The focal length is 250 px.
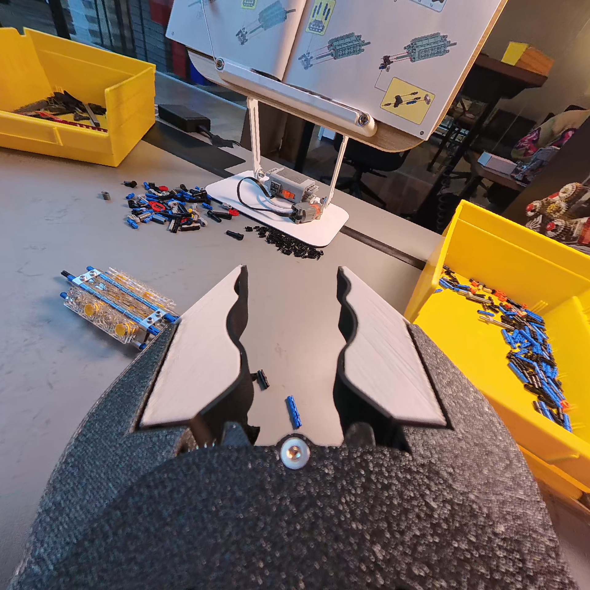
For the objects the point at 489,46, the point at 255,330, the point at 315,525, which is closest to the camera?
the point at 315,525

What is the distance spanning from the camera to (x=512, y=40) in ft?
8.03

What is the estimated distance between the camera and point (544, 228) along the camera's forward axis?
1.260 feet

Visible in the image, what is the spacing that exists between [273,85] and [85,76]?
19.00 inches

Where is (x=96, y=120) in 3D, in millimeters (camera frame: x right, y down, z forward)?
(-371, -326, 462)

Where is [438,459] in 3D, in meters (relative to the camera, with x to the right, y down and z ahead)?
(0.032, 0.036, 0.055)

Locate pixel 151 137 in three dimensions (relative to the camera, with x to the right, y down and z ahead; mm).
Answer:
(-292, -321, 503)

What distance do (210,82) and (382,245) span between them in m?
5.31

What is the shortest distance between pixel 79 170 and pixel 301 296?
0.37 meters

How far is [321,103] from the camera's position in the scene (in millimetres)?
277

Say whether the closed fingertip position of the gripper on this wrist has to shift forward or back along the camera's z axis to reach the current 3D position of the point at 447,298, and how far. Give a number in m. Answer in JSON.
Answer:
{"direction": "forward", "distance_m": 0.204}

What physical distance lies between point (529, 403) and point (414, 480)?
0.31 meters

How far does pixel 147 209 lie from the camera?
333 millimetres

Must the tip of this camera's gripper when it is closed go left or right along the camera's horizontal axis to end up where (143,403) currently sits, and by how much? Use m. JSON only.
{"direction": "left", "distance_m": 0.040}

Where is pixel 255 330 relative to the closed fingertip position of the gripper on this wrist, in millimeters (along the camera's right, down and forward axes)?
(-39, 49, 92)

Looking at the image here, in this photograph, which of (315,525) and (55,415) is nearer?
(315,525)

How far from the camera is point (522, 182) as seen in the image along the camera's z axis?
131.4 centimetres

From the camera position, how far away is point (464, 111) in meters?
3.03

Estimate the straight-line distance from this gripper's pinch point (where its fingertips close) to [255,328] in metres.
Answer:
0.11

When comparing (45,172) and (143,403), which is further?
(45,172)

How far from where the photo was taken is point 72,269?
0.24m

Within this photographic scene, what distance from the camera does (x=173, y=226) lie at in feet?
1.05

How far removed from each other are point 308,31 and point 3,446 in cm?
43.8

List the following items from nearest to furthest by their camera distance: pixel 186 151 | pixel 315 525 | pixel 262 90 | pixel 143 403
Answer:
1. pixel 315 525
2. pixel 143 403
3. pixel 262 90
4. pixel 186 151

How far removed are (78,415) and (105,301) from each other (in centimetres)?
8.3

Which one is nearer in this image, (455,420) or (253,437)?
(455,420)

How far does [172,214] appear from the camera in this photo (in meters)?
0.33
